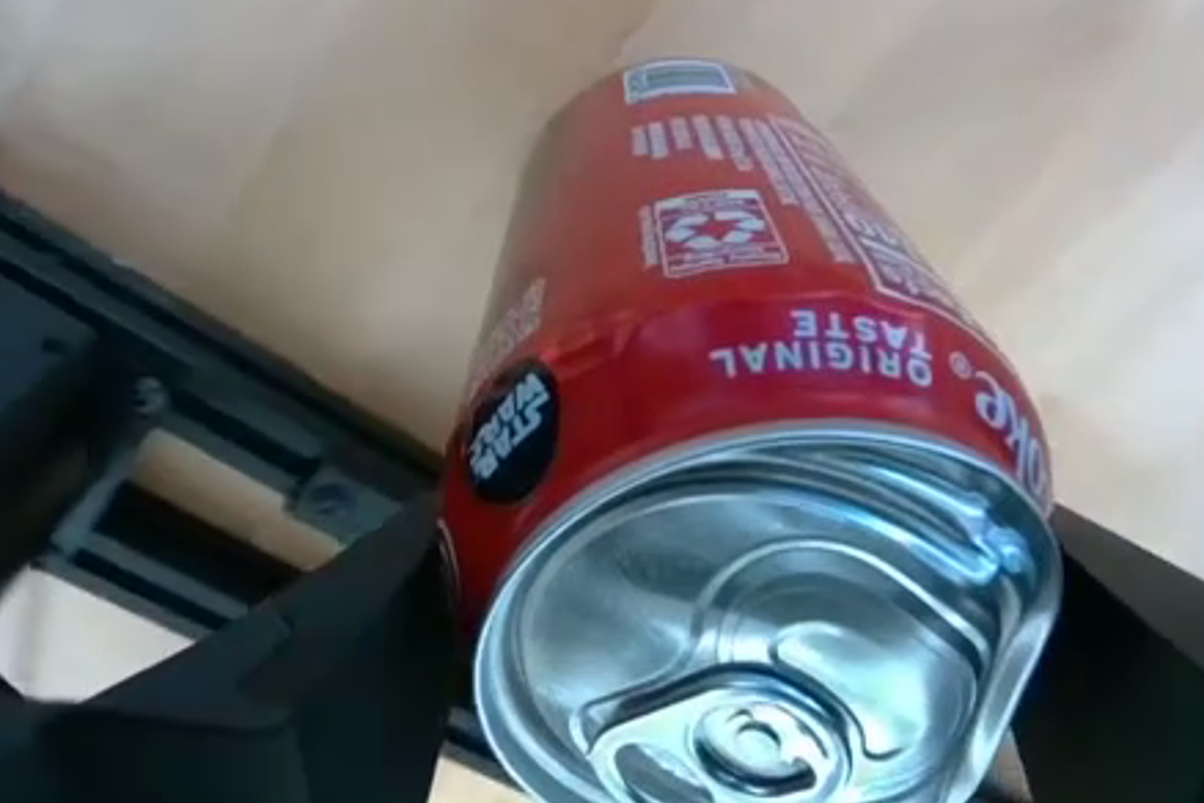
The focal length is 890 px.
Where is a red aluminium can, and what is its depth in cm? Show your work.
Location: (754, 559)
Opposite edges: (446, 457), (1048, 457)
Size in pixels = 1048 - 446 = 602 px
Physical size: about 5.4 cm
Distance = focal length * physical size / size in pixels = 890 * 5.4 / 602 = 8.0 cm
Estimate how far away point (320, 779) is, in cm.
6.4
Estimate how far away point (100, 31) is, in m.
0.18
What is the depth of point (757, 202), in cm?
9.4
